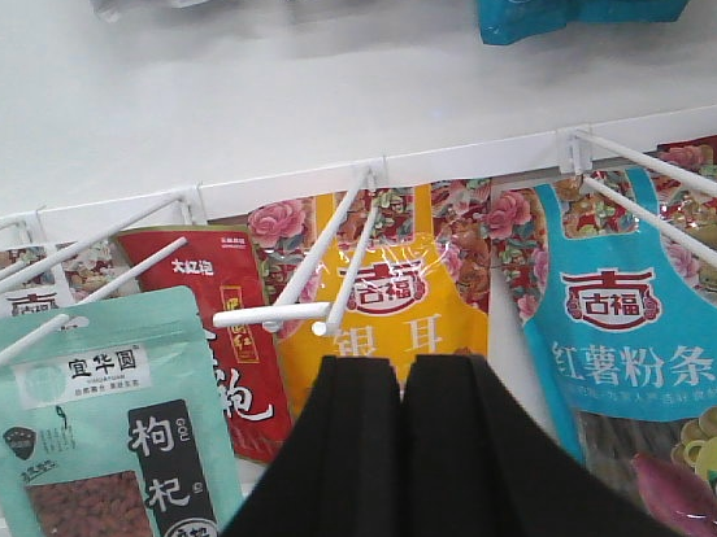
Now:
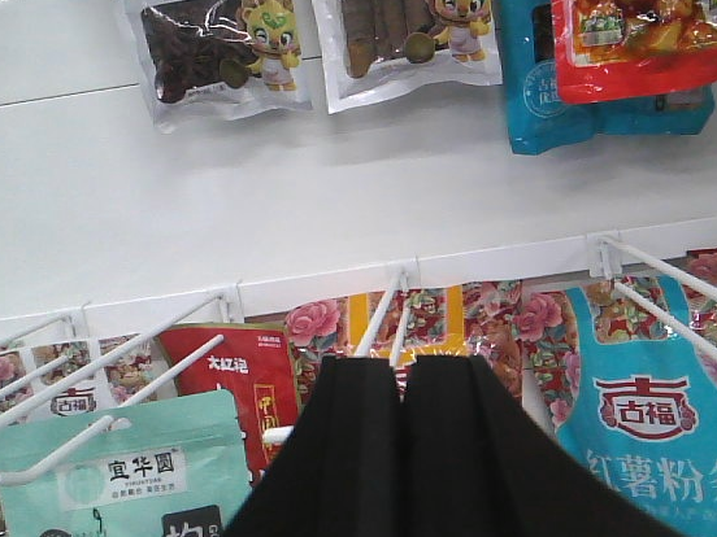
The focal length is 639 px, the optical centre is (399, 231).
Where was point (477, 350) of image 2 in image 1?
[446, 249]
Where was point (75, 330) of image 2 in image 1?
[31, 235]
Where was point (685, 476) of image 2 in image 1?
[646, 363]
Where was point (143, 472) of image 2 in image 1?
[105, 370]
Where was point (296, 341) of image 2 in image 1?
[261, 242]
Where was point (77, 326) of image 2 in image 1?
[32, 231]
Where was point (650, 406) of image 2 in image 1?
[615, 298]
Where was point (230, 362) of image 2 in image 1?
[195, 265]
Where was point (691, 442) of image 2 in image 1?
[654, 331]
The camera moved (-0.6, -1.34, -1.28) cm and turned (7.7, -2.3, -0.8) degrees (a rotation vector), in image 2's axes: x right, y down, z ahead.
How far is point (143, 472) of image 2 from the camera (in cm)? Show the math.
In image 1: (105, 370)
Lens distortion: small
With the camera's turn undone = (105, 370) rotated by (-7.7, 2.3, 0.8) degrees = (122, 456)
Parallax in x = 122 - 143 = -21 px
Pixels from centre = 122 - 399 = -277 px
Depth = (focal length × move right - pixels from centre × move ahead) / parallax = (639 × (-0.6) - (-277) × (-1.28)) / (-21) = (-383.4 - 354.56) / (-21) = -737.96 / (-21) = 35.1 cm
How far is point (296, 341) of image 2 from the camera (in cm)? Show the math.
In image 1: (261, 242)
Lens distortion: small
With the camera's turn undone = (261, 242) rotated by (-7.7, 2.3, 0.8) degrees = (286, 326)
Parallax in y = 326 - 341 = -15 px
Pixels from centre = 326 - 231 = 95 px
Depth = (focal length × move down - pixels from centre × move ahead) / parallax = (639 × (-1.34) - 95 × (-1.28)) / (-15) = (-856.26 - (-121.6)) / (-15) = -734.66 / (-15) = 49.0 cm
